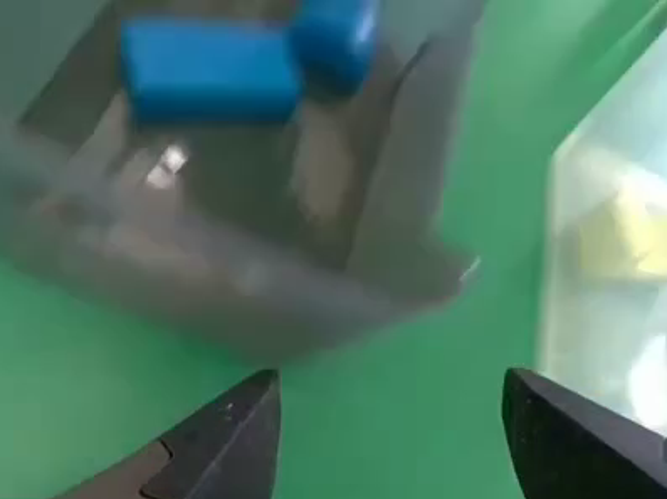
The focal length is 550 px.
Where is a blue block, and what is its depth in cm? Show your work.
Pixel: (210, 73)
Edge pixels: (123, 71), (296, 68)
Size in pixels = sqrt((296 - 123)**2 + (71 - 68)**2) = 173 px
Physical size ~ 6.3 cm
Distance = focal length * physical size / size in pixels = 550 * 6.3 / 173 = 20.0 cm
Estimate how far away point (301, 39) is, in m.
0.22
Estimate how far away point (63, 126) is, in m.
0.18
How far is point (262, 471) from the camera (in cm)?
9.1
